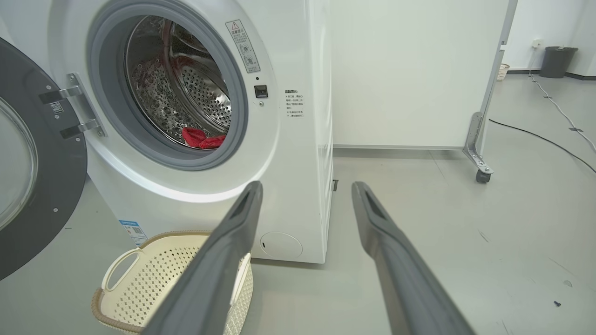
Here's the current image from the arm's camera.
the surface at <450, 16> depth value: 0.70 m
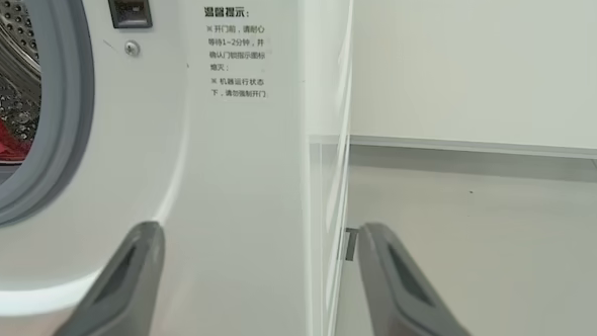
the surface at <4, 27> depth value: 0.63 m
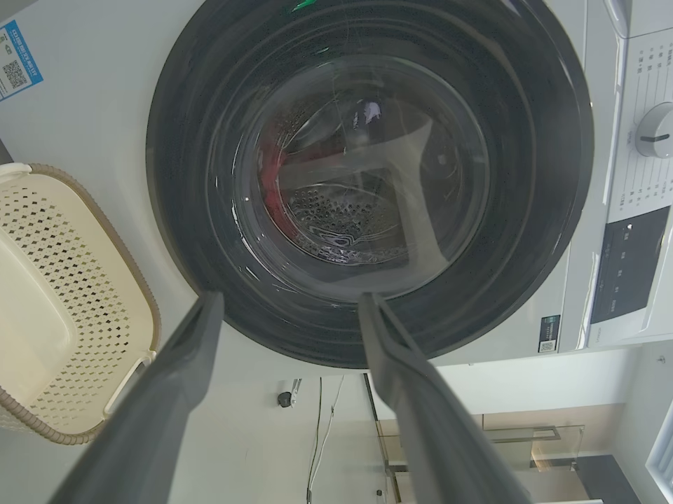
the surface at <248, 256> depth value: 0.41 m
